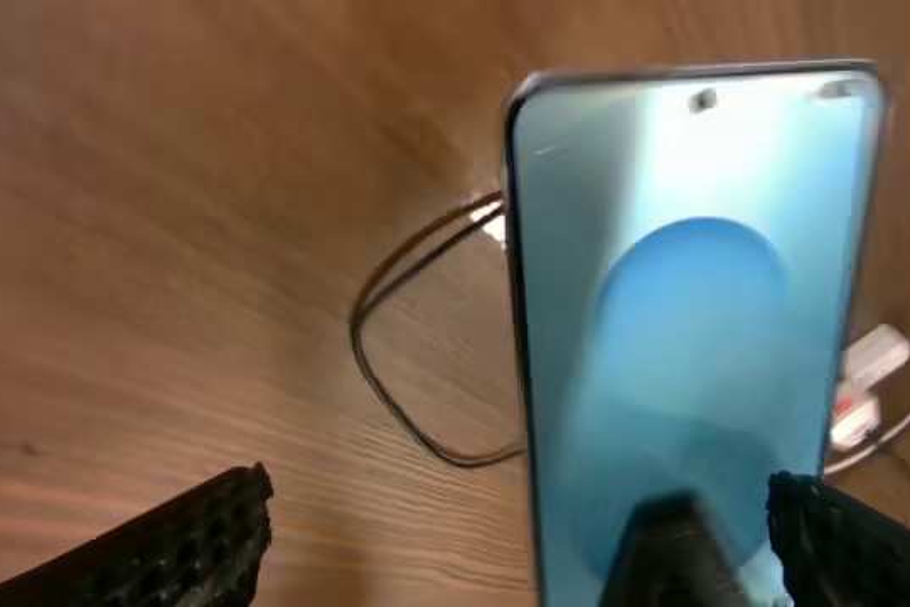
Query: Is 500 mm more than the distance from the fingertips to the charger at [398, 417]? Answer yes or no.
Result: Yes.
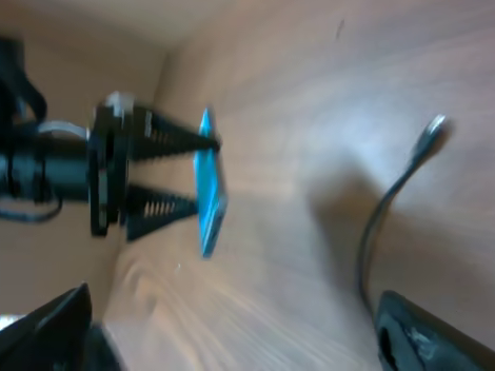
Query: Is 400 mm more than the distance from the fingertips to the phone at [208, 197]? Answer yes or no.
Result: Yes.
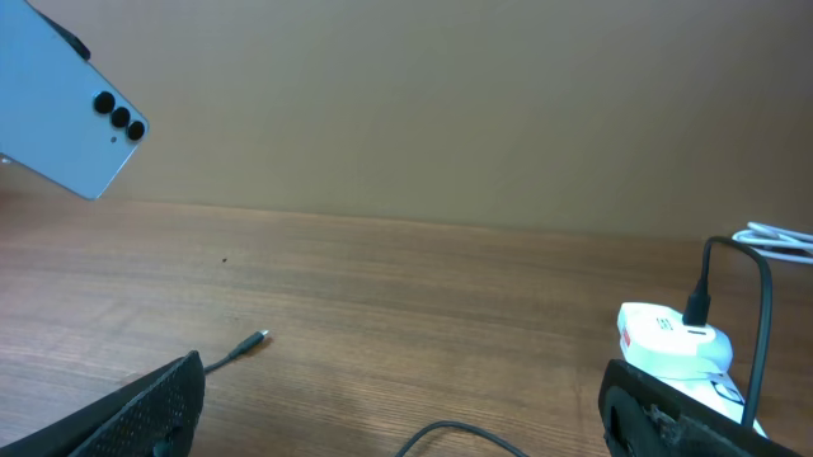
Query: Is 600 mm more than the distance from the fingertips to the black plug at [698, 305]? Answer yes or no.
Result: Yes.
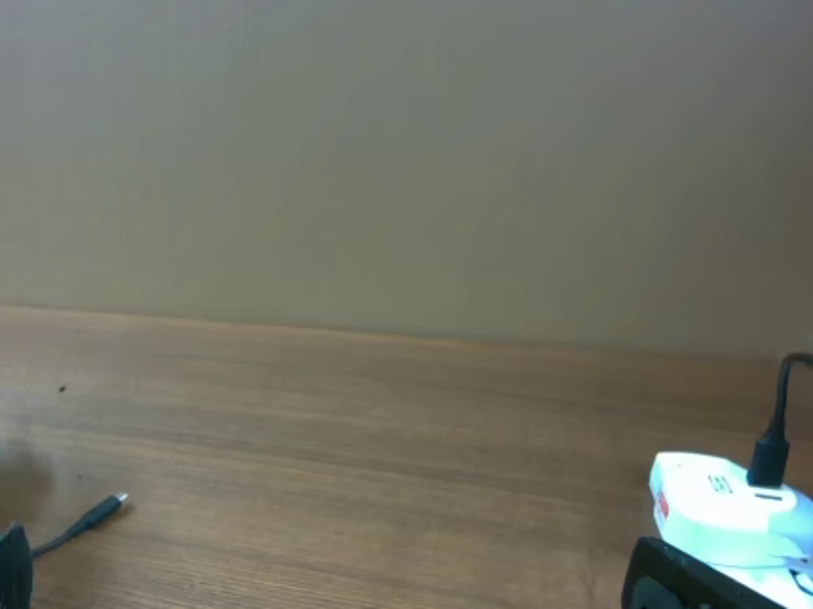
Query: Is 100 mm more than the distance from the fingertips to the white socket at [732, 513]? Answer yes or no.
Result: No.
